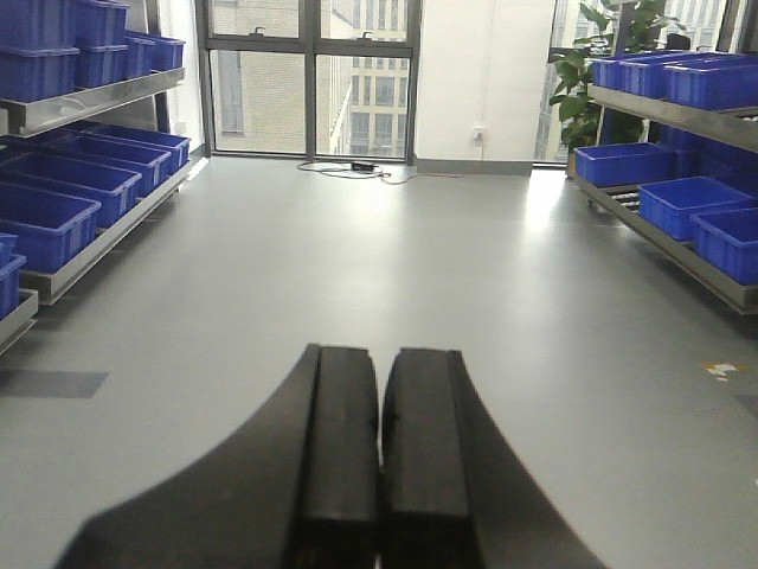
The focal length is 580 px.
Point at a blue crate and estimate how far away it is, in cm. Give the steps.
Pixel: (40, 74)
Opposite edges: (38, 99), (39, 50)
Span in pixels = √((39 − 38)² + (99 − 50)²) = 49 px
Physical span ≈ 14.3 cm
Distance from the camera = focal length × physical span / span in pixels = 580 × 14.3 / 49 = 169.3 cm
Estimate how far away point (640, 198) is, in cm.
268.2
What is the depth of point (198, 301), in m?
2.22
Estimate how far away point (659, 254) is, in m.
2.87
